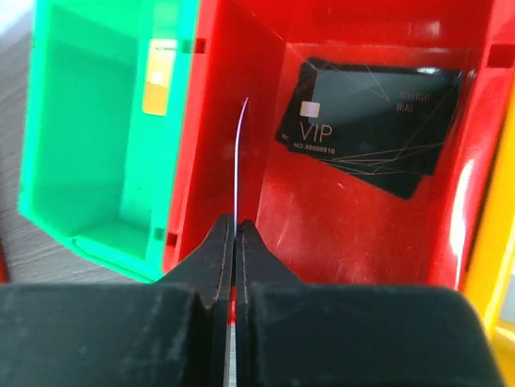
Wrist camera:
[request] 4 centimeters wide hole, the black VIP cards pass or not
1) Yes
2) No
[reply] 2
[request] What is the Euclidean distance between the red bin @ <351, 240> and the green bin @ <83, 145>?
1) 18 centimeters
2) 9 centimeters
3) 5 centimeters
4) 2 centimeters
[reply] 1
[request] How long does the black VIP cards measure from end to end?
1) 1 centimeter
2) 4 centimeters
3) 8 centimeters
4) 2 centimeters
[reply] 3
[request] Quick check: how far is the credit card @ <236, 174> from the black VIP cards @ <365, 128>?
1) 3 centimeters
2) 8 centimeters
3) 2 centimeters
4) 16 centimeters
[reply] 2
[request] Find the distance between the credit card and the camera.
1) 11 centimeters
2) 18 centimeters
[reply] 2
